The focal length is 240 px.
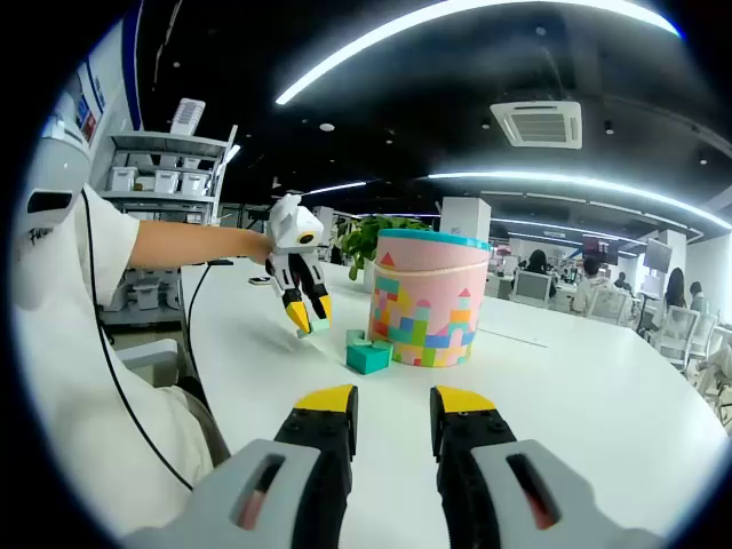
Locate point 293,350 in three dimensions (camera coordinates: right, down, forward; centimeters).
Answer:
(-14.3, 11.3, 34.7)

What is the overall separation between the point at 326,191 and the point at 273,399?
18.412ft

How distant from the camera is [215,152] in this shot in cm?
176.6

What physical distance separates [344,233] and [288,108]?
2910 millimetres

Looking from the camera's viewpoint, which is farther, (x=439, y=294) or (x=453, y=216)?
(x=453, y=216)

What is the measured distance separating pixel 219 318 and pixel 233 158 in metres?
5.219

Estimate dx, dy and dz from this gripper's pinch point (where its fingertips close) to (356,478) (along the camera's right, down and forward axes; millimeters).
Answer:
(-33, 97, 8)

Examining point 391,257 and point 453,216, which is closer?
point 391,257

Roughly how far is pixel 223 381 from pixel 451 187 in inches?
214.70

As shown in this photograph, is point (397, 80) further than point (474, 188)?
No

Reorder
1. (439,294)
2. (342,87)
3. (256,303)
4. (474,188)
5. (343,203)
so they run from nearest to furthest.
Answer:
(439,294)
(256,303)
(342,87)
(474,188)
(343,203)

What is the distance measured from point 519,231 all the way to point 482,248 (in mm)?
6110

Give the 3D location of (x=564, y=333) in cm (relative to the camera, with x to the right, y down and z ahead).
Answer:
(55.2, 16.7, 57.3)

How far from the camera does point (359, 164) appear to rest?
4.334 meters

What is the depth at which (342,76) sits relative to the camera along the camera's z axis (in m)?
1.853

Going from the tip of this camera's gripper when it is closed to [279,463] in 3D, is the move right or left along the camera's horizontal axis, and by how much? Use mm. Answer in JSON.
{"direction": "left", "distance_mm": 43}

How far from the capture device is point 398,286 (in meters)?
0.354

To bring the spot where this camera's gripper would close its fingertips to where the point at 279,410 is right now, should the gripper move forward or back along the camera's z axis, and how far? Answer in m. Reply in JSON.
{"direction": "forward", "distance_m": 0.075}

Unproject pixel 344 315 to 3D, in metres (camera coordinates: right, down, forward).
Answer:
(-0.098, 0.089, 0.586)

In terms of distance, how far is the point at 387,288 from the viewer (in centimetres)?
36.9

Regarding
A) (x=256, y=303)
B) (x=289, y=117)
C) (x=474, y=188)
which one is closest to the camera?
(x=256, y=303)

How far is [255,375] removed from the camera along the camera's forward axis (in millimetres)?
255

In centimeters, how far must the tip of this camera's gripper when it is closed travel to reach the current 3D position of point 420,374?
21.9

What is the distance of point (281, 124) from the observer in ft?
9.370

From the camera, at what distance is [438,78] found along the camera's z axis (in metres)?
1.737

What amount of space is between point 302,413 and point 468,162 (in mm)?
4296

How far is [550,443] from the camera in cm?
16.1
